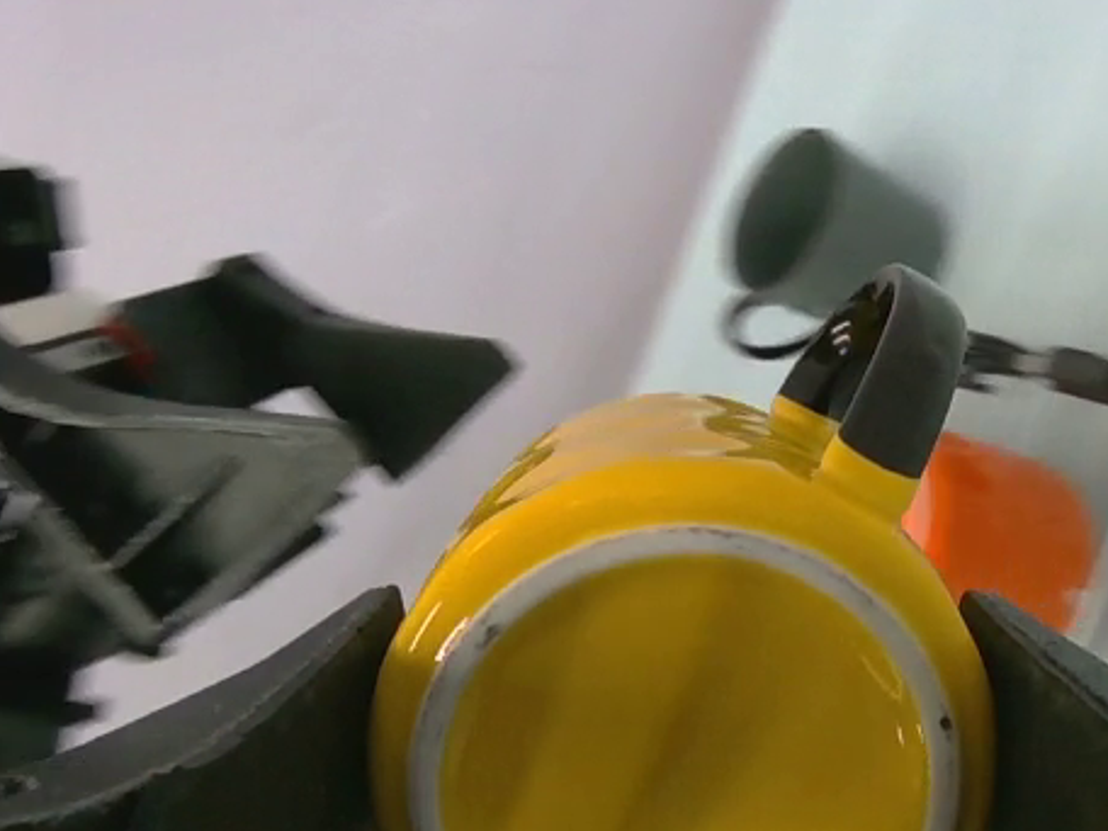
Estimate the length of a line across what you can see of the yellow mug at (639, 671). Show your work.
Actual span: about 7.0 cm
Edge pixels: (381, 689), (972, 648)
Span in pixels = sqrt((972 - 381)^2 + (689 - 648)^2) = 592 px
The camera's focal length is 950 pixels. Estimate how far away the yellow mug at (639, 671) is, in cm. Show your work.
Depth = focal length * actual span / span in pixels = 950 * 7.0 / 592 = 11.2 cm
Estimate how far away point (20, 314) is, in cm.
29.4
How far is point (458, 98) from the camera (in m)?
0.703
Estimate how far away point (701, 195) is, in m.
0.817
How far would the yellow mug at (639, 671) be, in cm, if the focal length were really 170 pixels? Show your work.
Depth = focal length * actual span / span in pixels = 170 * 7.0 / 592 = 2.0 cm
